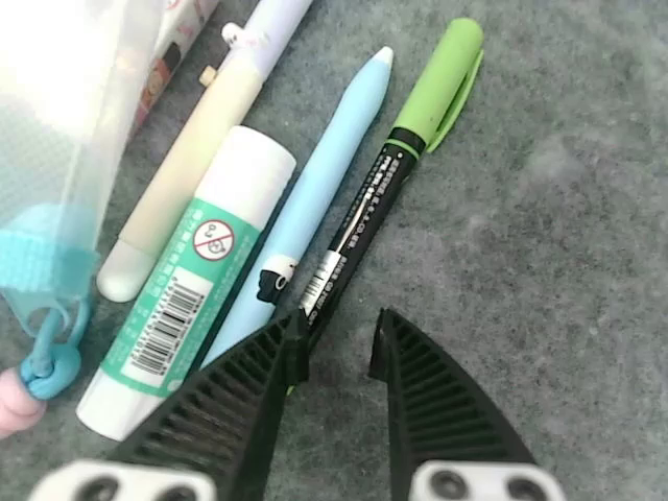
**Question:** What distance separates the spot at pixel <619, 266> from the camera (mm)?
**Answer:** 149

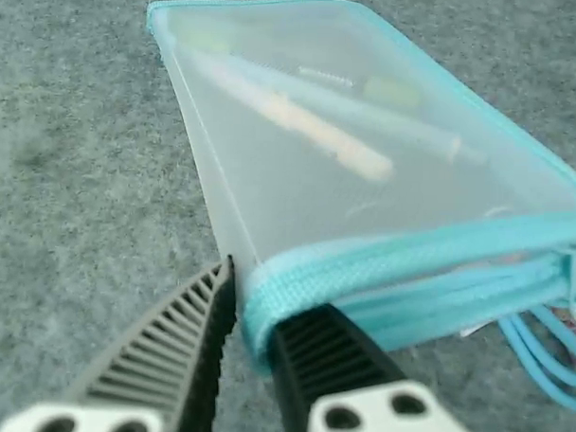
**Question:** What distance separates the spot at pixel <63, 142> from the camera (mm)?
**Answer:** 205

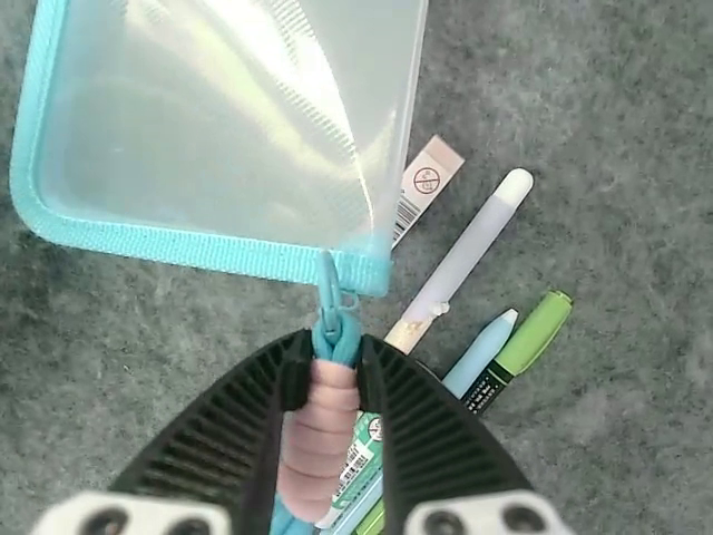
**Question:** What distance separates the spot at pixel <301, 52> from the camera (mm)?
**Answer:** 191

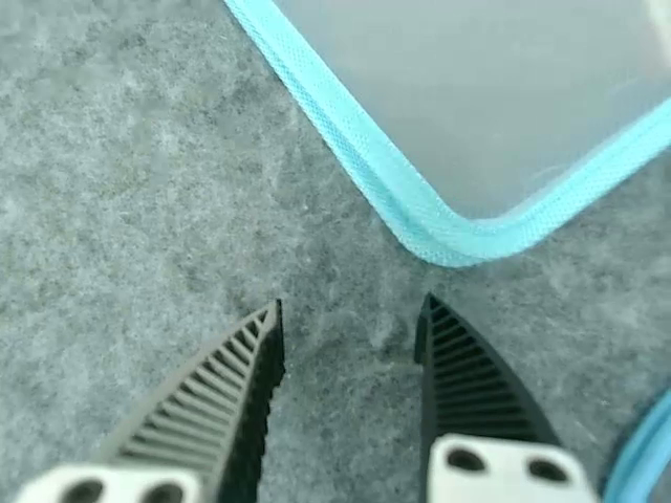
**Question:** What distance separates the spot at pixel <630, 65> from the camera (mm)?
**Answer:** 147

